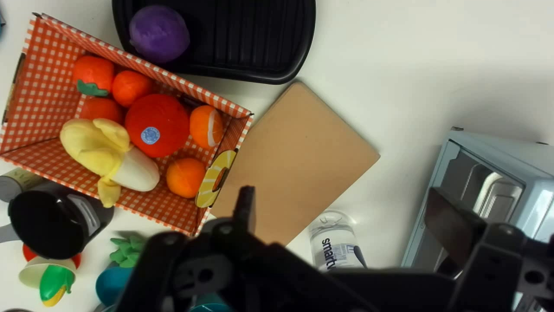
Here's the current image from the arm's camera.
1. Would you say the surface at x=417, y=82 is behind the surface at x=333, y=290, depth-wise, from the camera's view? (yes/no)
yes
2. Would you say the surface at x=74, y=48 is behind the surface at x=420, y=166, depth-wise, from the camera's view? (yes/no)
no
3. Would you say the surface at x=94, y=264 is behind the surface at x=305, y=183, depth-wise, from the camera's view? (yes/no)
yes
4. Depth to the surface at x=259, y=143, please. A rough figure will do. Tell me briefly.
The estimated depth of the surface at x=259, y=143 from the camera is 0.47 metres.
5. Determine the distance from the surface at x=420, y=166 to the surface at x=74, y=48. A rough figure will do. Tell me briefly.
distance from the surface at x=420, y=166 to the surface at x=74, y=48 is roughly 0.51 metres
